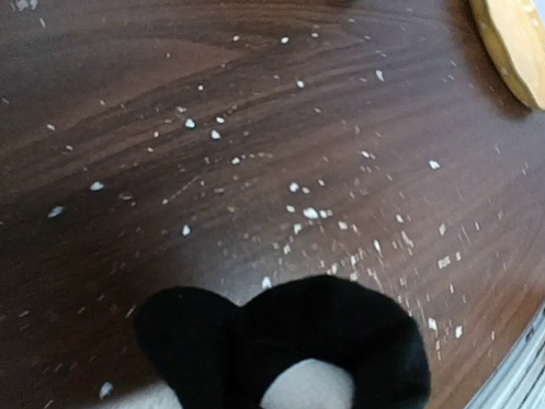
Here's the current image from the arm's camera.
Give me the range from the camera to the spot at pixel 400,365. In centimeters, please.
It's roughly 7.3 centimeters from the lens.
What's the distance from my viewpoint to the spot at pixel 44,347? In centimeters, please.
That's 11.4 centimeters.
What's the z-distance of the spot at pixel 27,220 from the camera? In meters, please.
Roughly 0.118 meters from the viewpoint.
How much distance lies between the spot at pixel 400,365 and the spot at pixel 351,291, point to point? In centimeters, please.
I'd say 2.3 centimeters.
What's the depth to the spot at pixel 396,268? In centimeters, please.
Approximately 19.8 centimeters.
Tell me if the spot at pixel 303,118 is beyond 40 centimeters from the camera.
Nope
